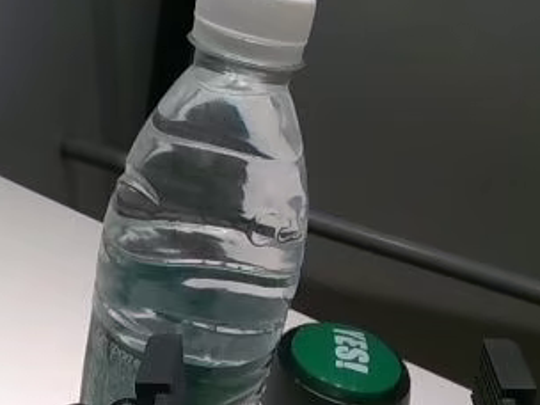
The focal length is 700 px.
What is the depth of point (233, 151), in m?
0.183
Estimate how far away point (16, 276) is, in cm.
45.1
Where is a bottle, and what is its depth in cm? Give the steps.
Location: (201, 279)
Edge pixels: (105, 216), (301, 265)
Size in the image = √((301 − 105)² + (265 − 216)²) = 202 px
True size ≈ 5.8 cm
Distance = focal length × true size / size in the image = 700 × 5.8 / 202 = 20.1 cm
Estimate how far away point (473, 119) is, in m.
0.856
